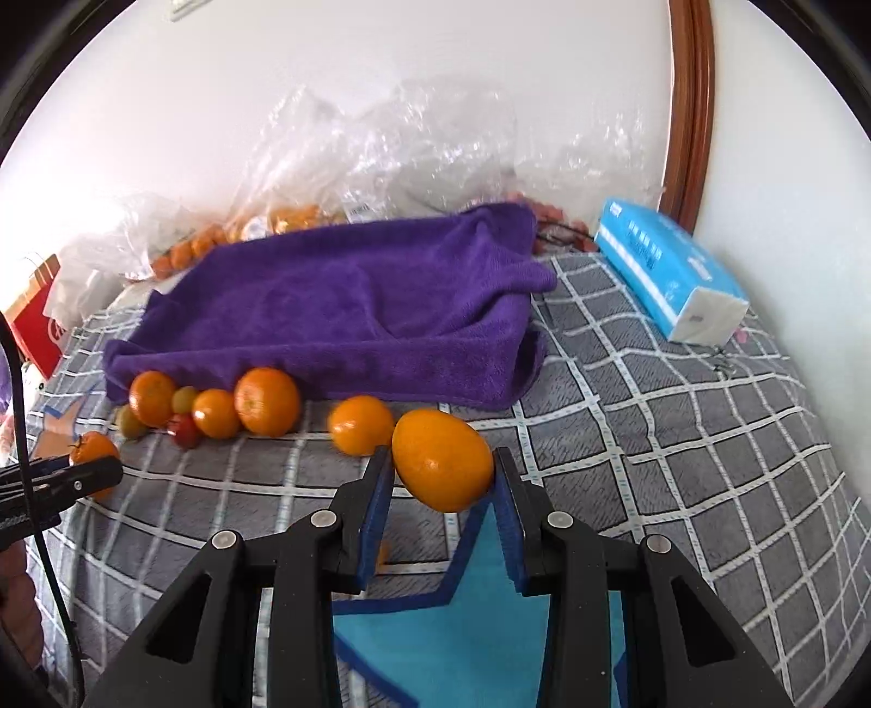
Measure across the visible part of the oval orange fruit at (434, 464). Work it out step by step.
Physical span ≈ 2.9 cm
Edges: (411, 493), (468, 425)
Apparent span = √((468 − 411)² + (493 − 425)²) = 89 px
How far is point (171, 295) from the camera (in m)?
0.255
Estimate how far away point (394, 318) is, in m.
0.243
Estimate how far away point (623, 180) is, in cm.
33.7
